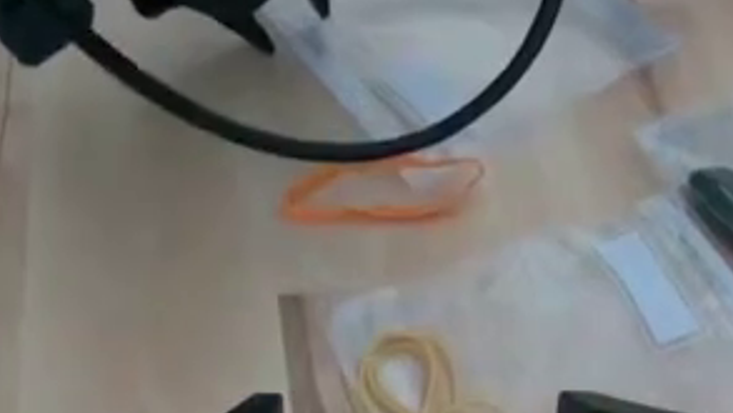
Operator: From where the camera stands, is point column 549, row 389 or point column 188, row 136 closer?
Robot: point column 549, row 389
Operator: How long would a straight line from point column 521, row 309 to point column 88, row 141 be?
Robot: 7.1 inches
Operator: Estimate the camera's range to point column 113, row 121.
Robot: 13.0 inches
